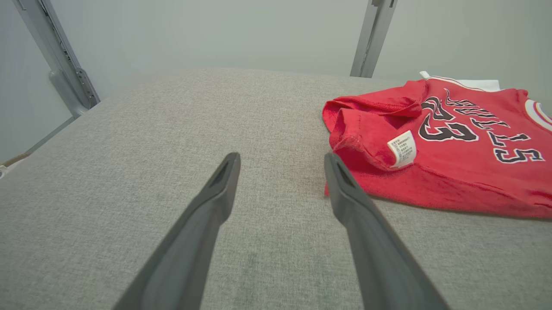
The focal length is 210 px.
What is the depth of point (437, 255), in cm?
15.7
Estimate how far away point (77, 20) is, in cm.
63.4
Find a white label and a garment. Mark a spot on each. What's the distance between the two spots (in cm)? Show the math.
White label: at (401, 144), depth ~ 17.7 cm
Garment: at (478, 170), depth ~ 20.6 cm
Gap in the image plane ~ 10.3 cm
Depth gap = 20.6 - 17.7 = 2.9 cm
Straight-line distance = sqrt(gap in the image plane**2 + depth gap**2) = sqrt(10.3**2 + 2.9**2) = 10.7 cm
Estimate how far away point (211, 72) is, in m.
0.411
